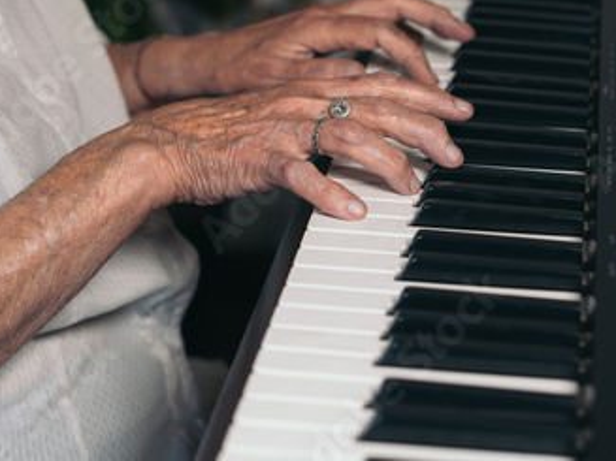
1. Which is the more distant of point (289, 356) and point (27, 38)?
point (27, 38)
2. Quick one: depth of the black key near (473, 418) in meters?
0.742 meters
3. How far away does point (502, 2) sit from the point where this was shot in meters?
1.081 meters
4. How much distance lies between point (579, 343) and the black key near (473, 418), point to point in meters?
0.067 meters
